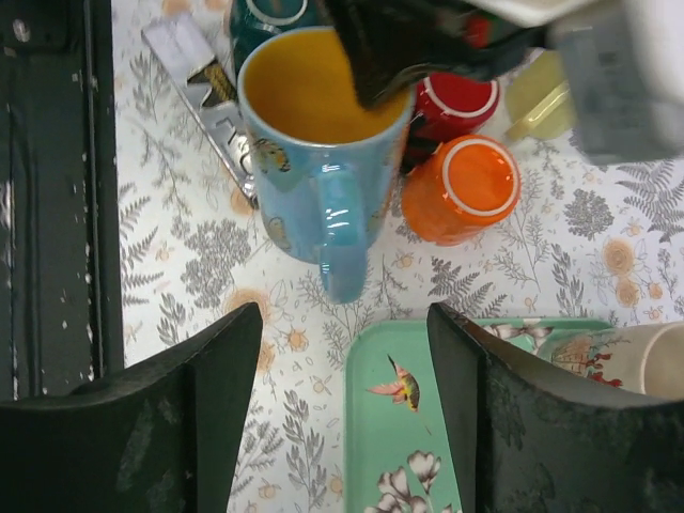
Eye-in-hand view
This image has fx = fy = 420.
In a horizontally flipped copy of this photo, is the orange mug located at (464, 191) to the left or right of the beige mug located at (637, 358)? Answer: right
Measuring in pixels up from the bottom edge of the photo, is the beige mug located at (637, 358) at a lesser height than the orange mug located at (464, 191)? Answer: yes
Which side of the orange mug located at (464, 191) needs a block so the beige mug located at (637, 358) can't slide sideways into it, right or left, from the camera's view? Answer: right
